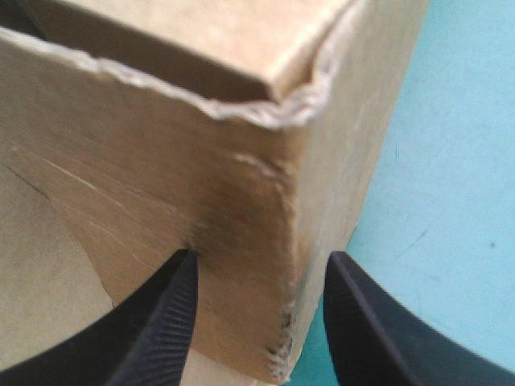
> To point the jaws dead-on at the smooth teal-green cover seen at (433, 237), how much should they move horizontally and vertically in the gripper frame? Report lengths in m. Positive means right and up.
(0.103, -0.046)
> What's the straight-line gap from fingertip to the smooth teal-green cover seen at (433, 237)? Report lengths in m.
0.154
